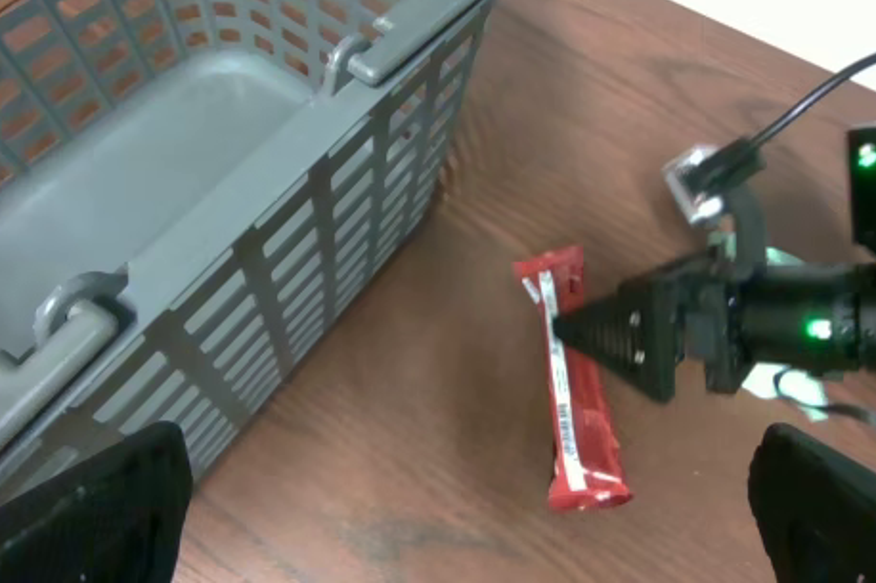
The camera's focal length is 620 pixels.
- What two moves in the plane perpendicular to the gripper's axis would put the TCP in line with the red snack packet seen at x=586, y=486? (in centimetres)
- Shift 7.2 centimetres right and 22.8 centimetres down.
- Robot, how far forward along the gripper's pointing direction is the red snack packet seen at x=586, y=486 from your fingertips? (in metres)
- 0.201 metres forward.
